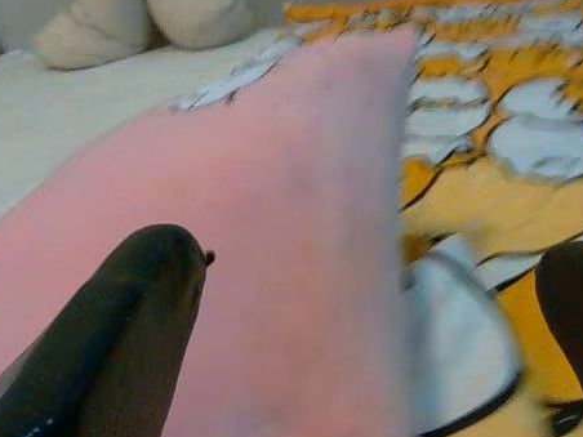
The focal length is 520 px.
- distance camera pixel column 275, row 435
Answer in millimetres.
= 141
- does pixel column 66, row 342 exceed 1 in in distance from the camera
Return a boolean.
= true
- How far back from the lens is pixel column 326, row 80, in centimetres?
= 26.5
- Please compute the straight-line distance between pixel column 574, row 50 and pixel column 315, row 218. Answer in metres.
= 0.716
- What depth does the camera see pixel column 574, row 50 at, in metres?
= 0.736
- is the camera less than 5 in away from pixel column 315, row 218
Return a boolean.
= false
